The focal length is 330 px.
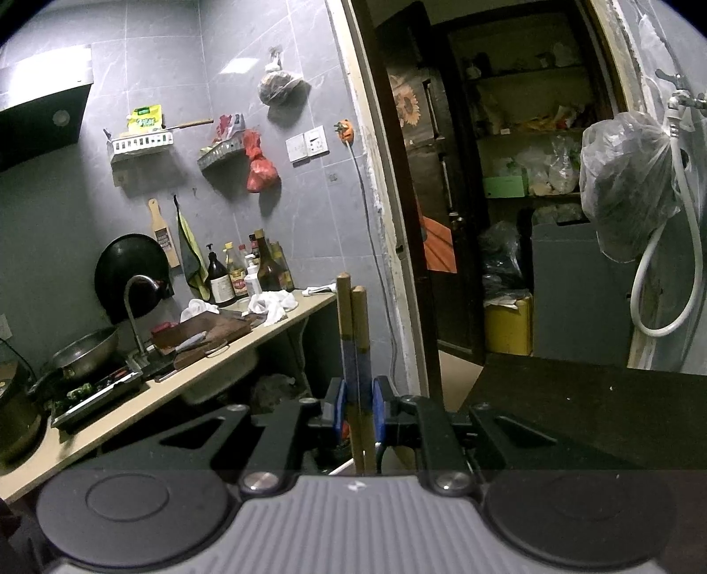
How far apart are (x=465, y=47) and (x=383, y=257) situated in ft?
5.724

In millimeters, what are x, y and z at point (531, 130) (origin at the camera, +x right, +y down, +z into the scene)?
(1037, -1067, 1547)

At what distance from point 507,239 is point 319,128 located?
132.1 centimetres

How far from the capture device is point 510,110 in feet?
5.174

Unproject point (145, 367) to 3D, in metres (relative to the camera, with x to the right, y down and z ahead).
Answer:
(-0.656, 0.180, 0.850)

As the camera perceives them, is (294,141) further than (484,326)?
No

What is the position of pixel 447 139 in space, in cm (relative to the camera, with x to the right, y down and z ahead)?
(45.5, -85.7, 146.3)

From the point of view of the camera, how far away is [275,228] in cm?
125.1

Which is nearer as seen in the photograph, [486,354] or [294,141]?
[294,141]

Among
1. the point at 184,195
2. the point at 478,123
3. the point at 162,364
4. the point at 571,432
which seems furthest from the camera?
the point at 478,123

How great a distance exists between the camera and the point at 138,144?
91.3 cm

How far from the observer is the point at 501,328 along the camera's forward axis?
5.713 ft

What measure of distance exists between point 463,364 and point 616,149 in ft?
5.424

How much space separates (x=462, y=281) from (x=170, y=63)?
188.7cm

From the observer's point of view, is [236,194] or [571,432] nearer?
[571,432]

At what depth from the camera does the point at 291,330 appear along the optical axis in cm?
121.3

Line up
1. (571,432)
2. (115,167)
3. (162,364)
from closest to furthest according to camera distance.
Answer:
1. (571,432)
2. (162,364)
3. (115,167)

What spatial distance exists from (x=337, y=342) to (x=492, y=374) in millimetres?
804

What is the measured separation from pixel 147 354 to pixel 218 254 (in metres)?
0.556

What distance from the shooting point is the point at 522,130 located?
5.202 ft

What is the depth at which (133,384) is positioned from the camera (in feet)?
2.297

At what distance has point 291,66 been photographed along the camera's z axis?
88.8cm

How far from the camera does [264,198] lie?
1223 mm
